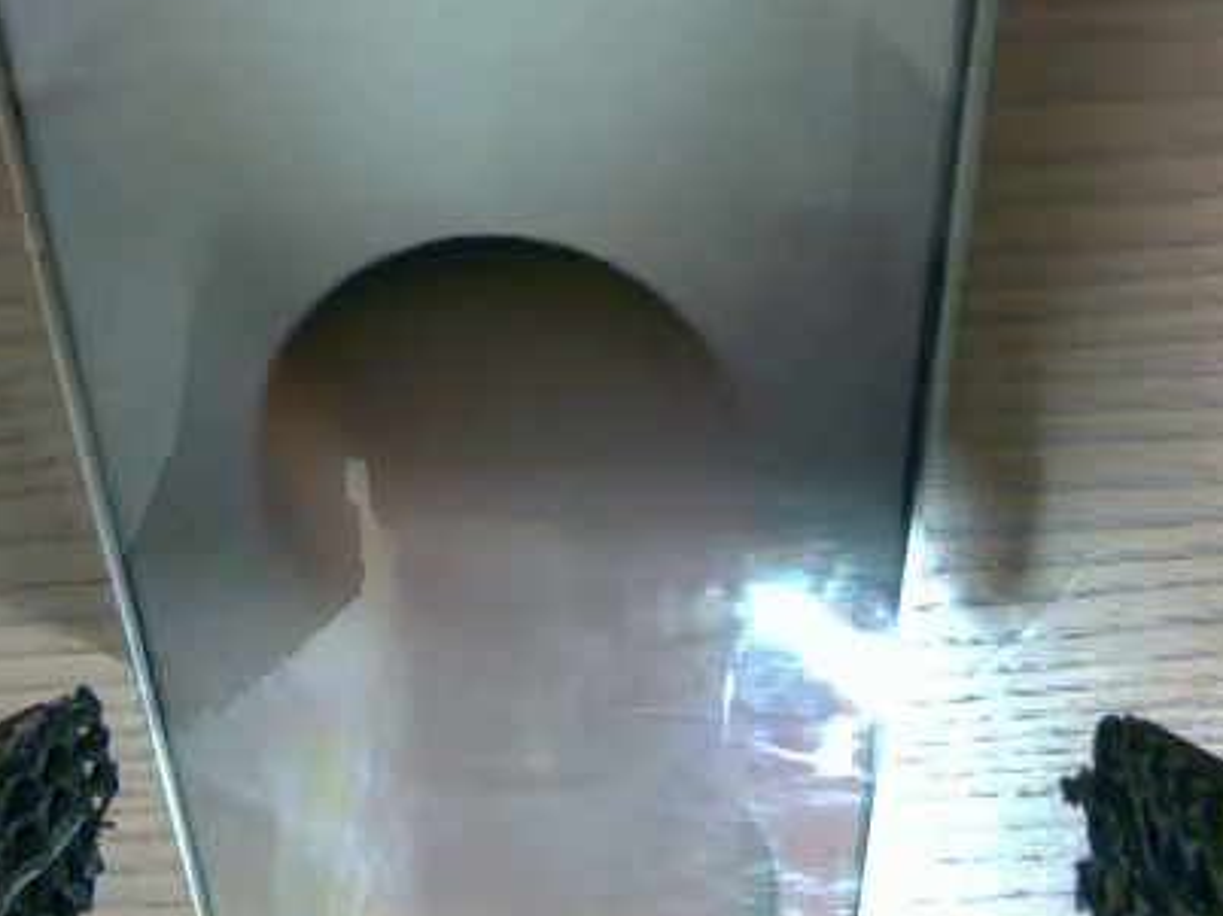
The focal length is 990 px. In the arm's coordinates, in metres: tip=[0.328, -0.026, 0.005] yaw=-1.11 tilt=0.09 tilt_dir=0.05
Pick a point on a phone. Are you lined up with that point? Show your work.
Phone: pixel (488, 421)
Spot straight below the gripper: (603, 677)
Error right in the picture ≈ -0.012 m
Error up in the picture ≈ 0.030 m
Picture right, in the arm's axes = (cos(yaw), sin(yaw)) = (cos(-1.11), sin(-1.11)) = (0.445, -0.896)
Picture up, in the arm's axes = (-sin(yaw), cos(yaw)) = (0.896, 0.445)
Move = error right × picture right + error up × picture up = -0.012 × (0.445, -0.896) + 0.030 × (0.896, 0.445) = (0.022, 0.024) m
Target = tip + move = (0.328, -0.026) + (0.022, 0.024) = (0.350, -0.002) m
Length of the move = √(0.022² + 0.024²) = 0.033 m
Lined up (within 0.02 m)? 0.033 ≥ 0.02, so no
